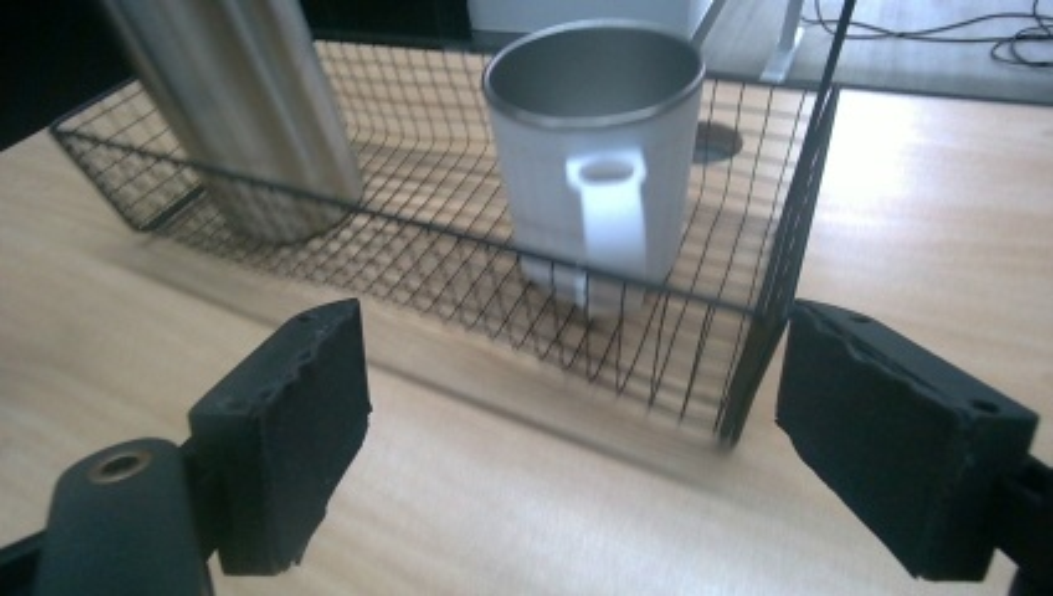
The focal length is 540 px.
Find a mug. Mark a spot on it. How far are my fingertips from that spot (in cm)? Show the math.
Where the fingertips would meet: pixel (568, 329), depth ≈ 11.2 cm
Mug: pixel (597, 137), depth ≈ 19.0 cm
Forward = object depth - fingertip depth = 19.0 - 11.2 = 7.8 cm
Right of the fingertips ≈ 1.6 cm
Down from the fingertips ≈ -6.3 cm
Distance = √(forward² + right² + down²) = √(7.8² + 1.6² + (-6.3)²) = 10.2 cm
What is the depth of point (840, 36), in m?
0.214
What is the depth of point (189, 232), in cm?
34.5
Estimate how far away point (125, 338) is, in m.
0.289
